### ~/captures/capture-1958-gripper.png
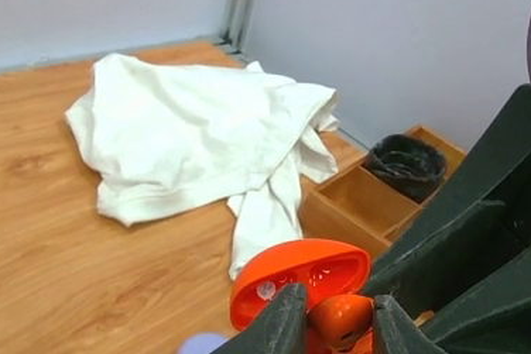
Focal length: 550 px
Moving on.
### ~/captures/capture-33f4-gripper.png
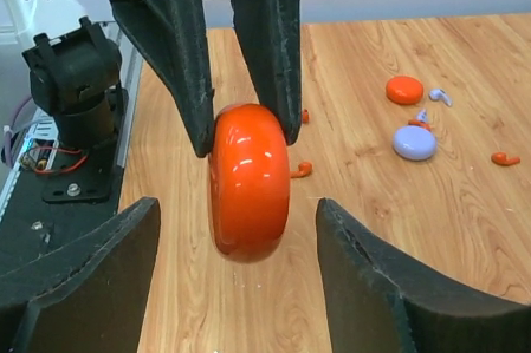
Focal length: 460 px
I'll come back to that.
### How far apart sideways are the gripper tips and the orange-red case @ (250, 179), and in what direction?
right: 5 mm

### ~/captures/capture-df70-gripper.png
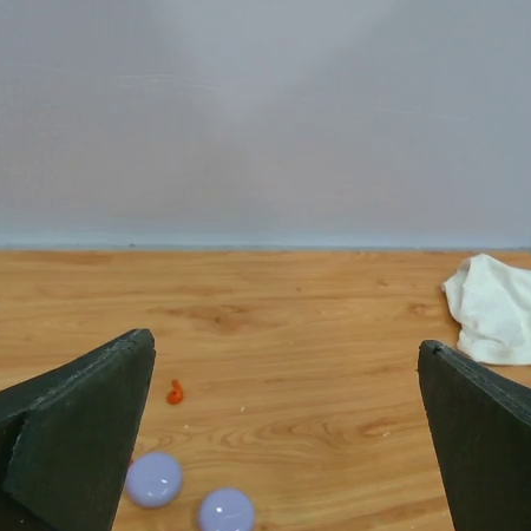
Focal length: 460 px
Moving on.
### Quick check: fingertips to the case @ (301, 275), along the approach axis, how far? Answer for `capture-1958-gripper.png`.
12 mm

